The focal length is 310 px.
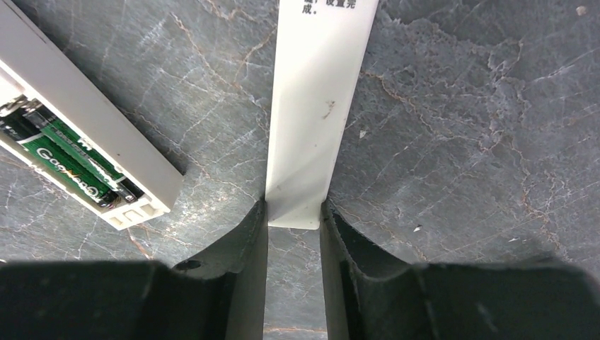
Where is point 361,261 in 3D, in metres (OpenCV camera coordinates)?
(0.016, 0.022, 0.076)

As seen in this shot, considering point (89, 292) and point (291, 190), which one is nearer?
point (89, 292)

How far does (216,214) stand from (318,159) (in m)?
0.064

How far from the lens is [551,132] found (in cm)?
12.2

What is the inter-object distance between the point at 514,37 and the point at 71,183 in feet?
0.528

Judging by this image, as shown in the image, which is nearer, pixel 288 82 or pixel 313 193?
pixel 288 82

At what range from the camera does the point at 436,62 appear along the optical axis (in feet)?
0.340

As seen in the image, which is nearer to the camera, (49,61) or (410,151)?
(49,61)

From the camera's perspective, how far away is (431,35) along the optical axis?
98 millimetres

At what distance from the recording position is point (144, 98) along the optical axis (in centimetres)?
11.3

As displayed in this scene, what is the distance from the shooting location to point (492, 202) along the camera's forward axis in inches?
5.91

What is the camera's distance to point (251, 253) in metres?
0.083

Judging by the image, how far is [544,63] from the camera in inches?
4.08

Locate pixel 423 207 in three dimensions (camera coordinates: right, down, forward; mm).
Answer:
(62, 18, 152)

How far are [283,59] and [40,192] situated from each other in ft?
0.445

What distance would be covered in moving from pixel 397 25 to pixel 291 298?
18.5 cm

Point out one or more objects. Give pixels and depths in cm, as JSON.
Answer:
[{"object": "flat white printed strip", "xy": [312, 120], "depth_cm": 11.6}]

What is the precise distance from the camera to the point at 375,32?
97mm
